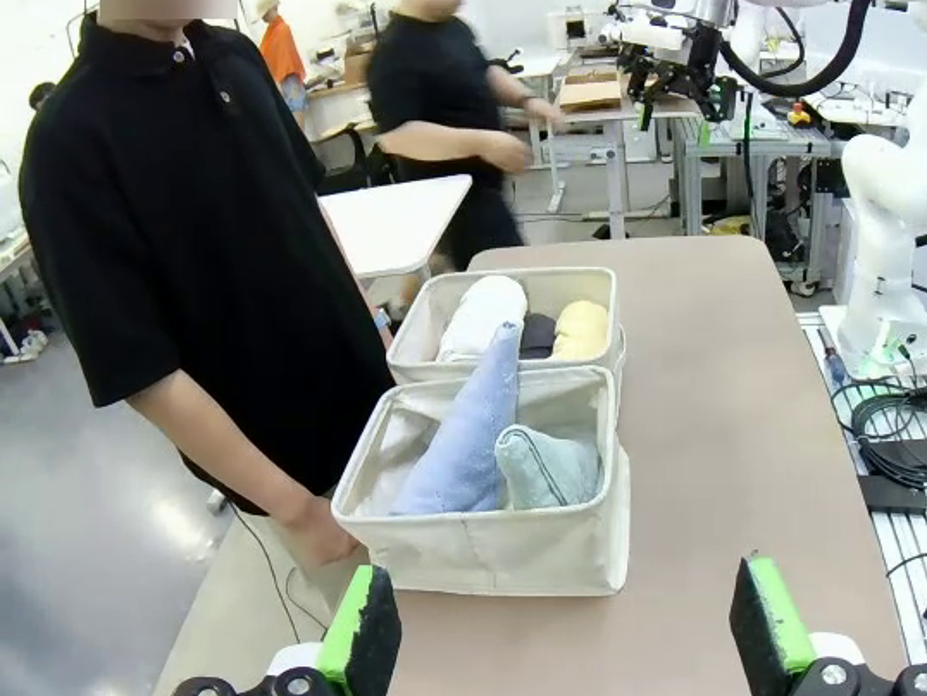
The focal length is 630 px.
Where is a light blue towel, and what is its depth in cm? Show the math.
Location: (548, 471)
Edge pixels: (547, 436), (547, 507)
Apparent span = 507 - 436 = 71 px
True span ≈ 6.4 cm
Distance from the camera = focal length * true span / apparent span = 630 * 6.4 / 71 = 56.8 cm
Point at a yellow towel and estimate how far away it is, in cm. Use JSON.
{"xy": [583, 323], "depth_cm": 84.5}
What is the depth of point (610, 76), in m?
2.247
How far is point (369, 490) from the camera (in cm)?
70.0
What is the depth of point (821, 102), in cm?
205.4
